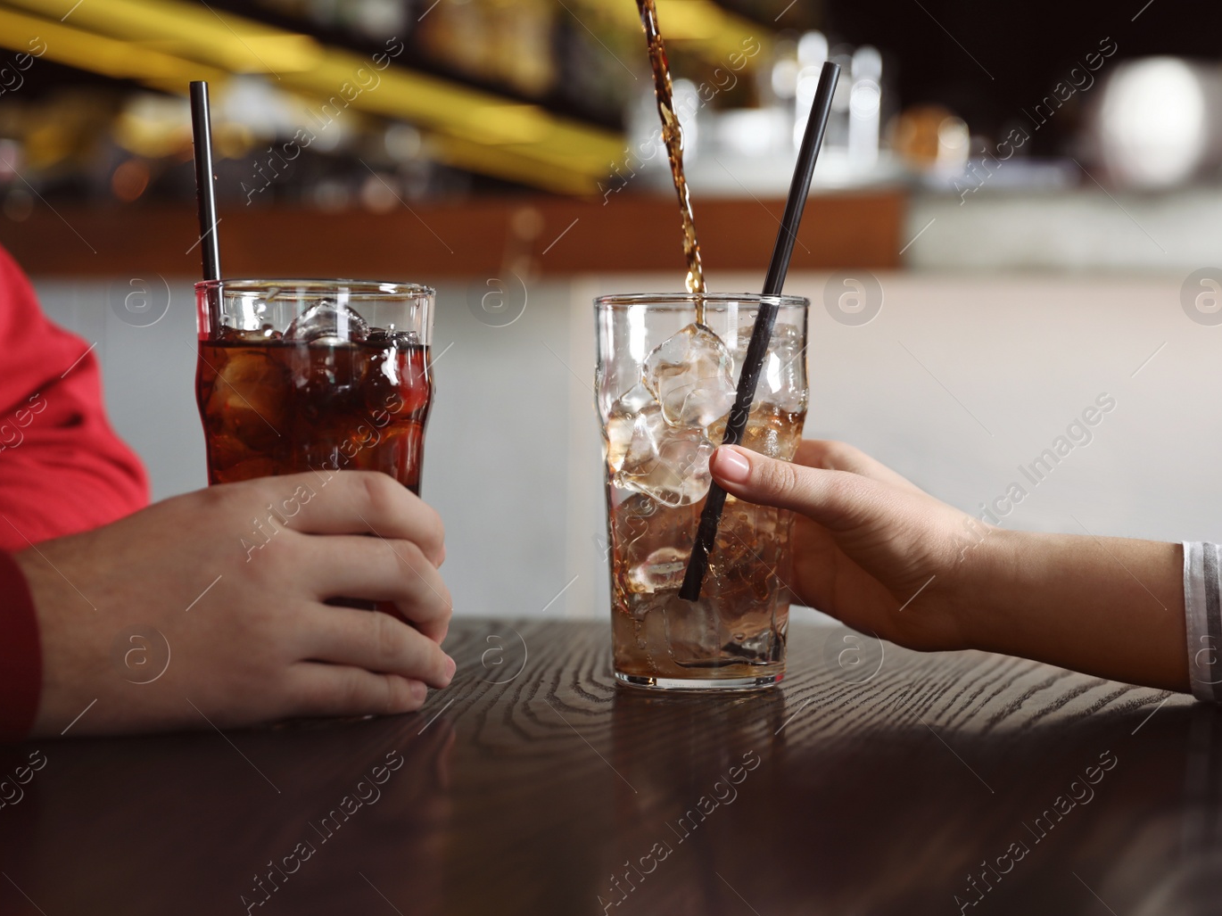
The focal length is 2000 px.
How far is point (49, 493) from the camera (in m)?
0.850
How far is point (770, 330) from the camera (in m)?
0.717
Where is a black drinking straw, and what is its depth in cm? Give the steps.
Position in the image: (761, 320)
Edge pixels: (689, 598), (834, 63)
Apparent span = sqrt((834 - 689)^2 + (598 - 63)^2) = 554 px
Actual span ≈ 20.1 cm
Depth = focal length * actual span / apparent span = 2000 * 20.1 / 554 = 72.6 cm
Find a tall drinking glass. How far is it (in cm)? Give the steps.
Position in the image: (672, 485)
Edge pixels: (689, 294), (698, 688)
Apparent span = sqrt((698 - 689)^2 + (688 - 294)^2) = 394 px
Actual span ≈ 14.5 cm
Depth = focal length * actual span / apparent span = 2000 * 14.5 / 394 = 73.6 cm
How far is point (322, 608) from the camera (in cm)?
66.9
